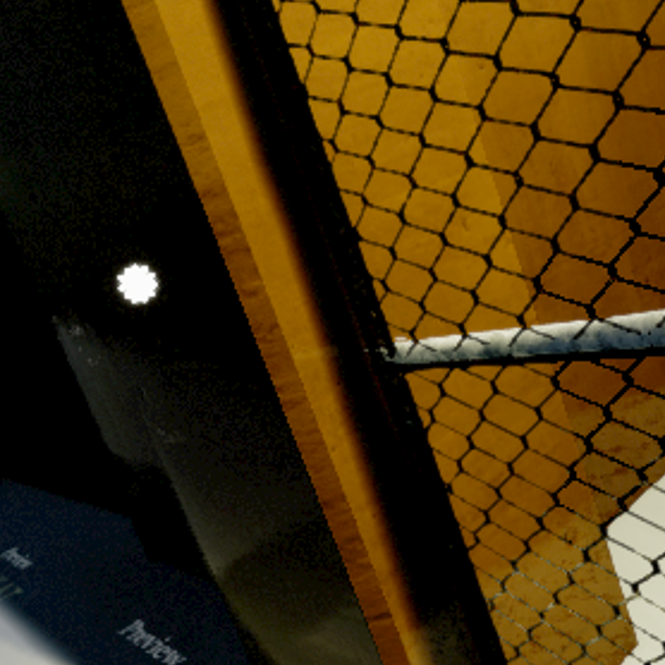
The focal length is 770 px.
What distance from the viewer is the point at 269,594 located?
8.07 ft

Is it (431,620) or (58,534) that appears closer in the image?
(431,620)

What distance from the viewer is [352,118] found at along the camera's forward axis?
82.6 inches

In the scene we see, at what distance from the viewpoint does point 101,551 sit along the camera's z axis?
523 cm

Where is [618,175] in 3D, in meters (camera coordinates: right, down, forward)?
(1.23, -0.68, 3.73)

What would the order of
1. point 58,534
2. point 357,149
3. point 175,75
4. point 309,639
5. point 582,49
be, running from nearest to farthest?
point 175,75
point 357,149
point 309,639
point 582,49
point 58,534

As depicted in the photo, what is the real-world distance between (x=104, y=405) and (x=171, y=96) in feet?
9.49

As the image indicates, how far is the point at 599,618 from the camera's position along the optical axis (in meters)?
2.60

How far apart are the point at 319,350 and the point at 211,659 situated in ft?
7.05

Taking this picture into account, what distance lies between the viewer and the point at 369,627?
2.07 m

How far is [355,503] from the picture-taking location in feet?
6.58

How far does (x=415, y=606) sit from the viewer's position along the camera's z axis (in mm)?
2108

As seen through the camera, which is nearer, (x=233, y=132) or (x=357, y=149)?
(x=233, y=132)

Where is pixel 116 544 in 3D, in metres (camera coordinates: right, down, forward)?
(-1.60, 1.55, 5.30)

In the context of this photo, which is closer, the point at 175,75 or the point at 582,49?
the point at 175,75

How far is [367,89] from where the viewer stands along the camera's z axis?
84.2 inches

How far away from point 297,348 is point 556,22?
230 centimetres

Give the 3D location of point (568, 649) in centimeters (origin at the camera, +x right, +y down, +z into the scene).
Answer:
(72, 101, 249)

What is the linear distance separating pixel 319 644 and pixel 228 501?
0.52 m

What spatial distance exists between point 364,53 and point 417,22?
23 centimetres

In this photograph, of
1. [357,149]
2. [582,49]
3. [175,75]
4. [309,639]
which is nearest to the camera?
[175,75]

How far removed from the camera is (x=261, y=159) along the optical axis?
6.26ft

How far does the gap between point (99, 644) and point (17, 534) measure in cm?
287
